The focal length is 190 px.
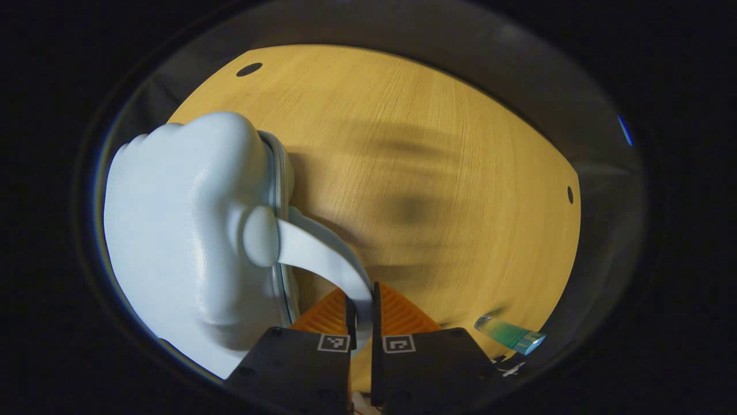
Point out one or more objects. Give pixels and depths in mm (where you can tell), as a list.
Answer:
- handle (322,259): 96 mm
- teal tube (509,335)
- pale blue case (184,230)

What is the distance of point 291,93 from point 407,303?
291 millimetres

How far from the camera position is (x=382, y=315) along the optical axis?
0.285 ft

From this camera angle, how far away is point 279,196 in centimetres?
10.0

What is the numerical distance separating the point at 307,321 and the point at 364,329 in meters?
0.048

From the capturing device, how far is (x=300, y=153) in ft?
0.595

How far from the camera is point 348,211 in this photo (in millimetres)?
184

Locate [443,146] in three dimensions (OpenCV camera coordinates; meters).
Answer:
(0.096, -0.093, 0.208)

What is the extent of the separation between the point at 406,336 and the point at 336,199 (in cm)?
15.1

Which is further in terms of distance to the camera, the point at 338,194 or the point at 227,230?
the point at 338,194

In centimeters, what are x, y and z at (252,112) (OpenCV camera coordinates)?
(-15.5, -15.0, 17.7)

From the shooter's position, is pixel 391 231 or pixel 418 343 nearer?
pixel 418 343

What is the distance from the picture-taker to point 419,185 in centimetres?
19.8

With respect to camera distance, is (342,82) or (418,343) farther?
(342,82)

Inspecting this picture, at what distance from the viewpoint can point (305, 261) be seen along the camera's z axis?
0.093m

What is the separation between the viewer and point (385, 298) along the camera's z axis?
0.350ft

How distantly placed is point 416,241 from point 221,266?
177 mm

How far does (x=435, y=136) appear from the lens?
208mm
